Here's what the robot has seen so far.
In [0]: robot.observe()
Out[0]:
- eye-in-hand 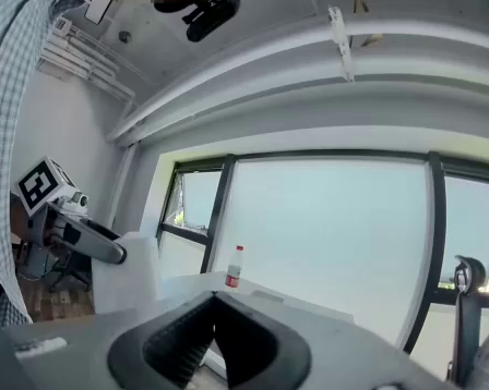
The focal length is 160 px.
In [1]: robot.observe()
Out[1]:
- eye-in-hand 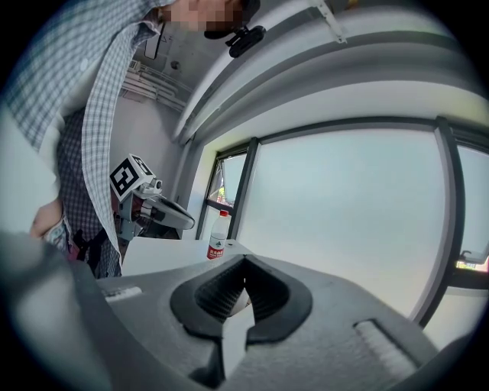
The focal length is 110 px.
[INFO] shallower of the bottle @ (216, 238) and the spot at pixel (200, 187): The bottle @ (216, 238).
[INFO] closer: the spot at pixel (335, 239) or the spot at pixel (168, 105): The spot at pixel (335, 239).
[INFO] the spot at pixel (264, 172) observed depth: 1.17 metres.
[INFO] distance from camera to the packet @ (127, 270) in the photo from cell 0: 0.16 metres.
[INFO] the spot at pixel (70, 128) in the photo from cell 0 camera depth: 1.45 metres.
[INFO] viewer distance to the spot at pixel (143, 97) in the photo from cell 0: 2.12 metres.
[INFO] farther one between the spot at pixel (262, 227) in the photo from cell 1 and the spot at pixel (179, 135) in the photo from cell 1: The spot at pixel (179, 135) in the photo from cell 1.
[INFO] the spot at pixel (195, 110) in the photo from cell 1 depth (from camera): 2.02 metres.
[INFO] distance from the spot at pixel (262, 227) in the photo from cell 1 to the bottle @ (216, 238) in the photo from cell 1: 0.71 metres.
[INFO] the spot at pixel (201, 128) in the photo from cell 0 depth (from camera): 1.54 metres.
